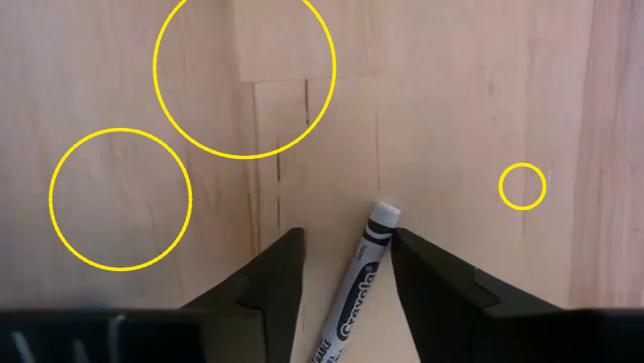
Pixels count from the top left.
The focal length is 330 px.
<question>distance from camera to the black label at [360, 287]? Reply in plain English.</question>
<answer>The black label at [360, 287] has a depth from the camera of 10.2 cm.</answer>
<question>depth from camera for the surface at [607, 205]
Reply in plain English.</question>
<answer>The distance from the camera to the surface at [607, 205] is 10.8 cm.</answer>
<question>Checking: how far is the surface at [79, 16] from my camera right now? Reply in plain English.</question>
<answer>Measured from the camera, the surface at [79, 16] is 9.0 cm away.</answer>
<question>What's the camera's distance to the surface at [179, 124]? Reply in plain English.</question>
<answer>Looking through the camera, the surface at [179, 124] is about 9.6 cm away.</answer>
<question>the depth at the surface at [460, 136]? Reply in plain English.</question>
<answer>The estimated depth of the surface at [460, 136] from the camera is 10.1 cm.</answer>
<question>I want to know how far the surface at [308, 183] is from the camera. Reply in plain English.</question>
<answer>The surface at [308, 183] is at a depth of 10.1 cm.</answer>
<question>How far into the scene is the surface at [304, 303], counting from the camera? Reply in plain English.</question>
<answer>From where the picture was taken, the surface at [304, 303] is about 10.6 cm away.</answer>
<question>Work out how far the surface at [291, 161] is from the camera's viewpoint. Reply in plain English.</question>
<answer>The surface at [291, 161] is at a depth of 9.9 cm.</answer>
